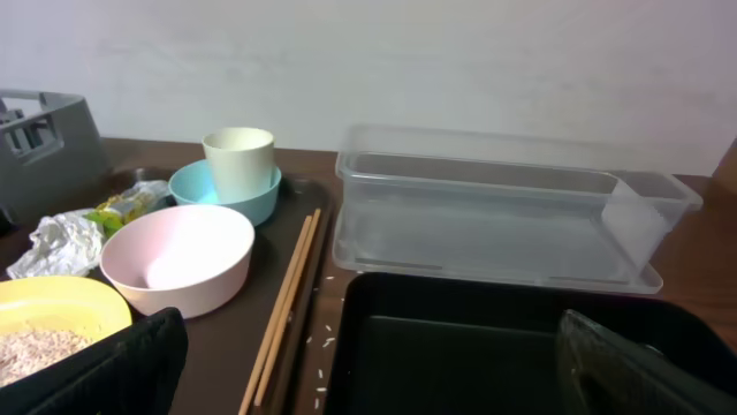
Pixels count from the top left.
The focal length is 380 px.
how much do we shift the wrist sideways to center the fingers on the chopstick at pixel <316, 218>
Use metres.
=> 0.058 left
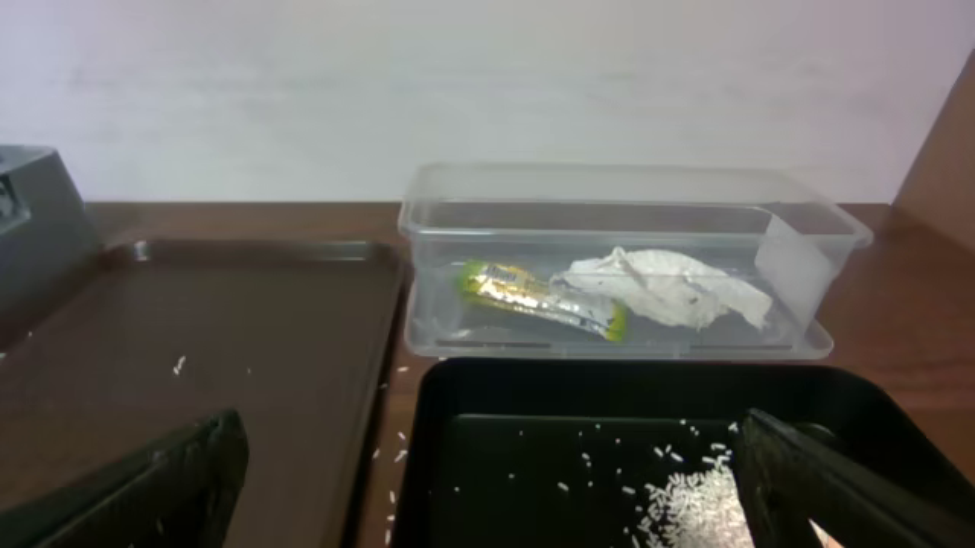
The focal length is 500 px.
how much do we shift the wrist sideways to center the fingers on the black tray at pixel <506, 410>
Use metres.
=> 0.014 right
